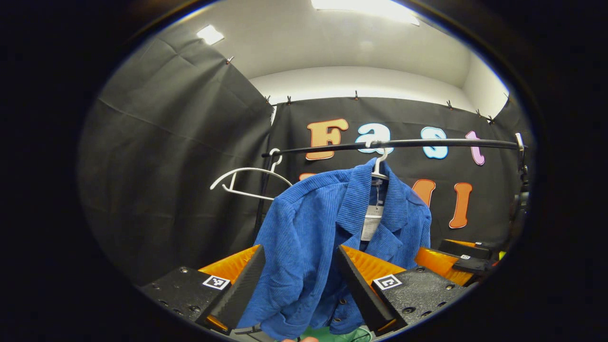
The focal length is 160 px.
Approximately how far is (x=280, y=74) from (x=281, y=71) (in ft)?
0.222

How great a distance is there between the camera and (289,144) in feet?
3.420

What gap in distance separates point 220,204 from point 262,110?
819mm

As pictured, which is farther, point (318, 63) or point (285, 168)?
point (318, 63)

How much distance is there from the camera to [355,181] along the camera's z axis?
0.261m

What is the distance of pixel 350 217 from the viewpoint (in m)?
0.243

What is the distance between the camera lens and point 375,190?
32.3cm

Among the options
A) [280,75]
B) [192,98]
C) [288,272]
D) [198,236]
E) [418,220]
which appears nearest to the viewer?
[288,272]

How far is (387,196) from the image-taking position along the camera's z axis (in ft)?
0.899

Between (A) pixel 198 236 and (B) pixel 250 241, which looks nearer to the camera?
(A) pixel 198 236

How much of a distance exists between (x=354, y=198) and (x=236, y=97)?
0.923 meters

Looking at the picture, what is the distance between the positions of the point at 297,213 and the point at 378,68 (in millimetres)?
2492

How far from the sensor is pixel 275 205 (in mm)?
249

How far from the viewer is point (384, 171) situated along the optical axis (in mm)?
300

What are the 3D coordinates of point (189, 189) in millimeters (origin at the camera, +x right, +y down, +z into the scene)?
(-507, 82, 531)

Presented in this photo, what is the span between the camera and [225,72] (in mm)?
614

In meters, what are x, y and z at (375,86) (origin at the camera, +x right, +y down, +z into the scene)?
(0.900, -1.242, 1.450)
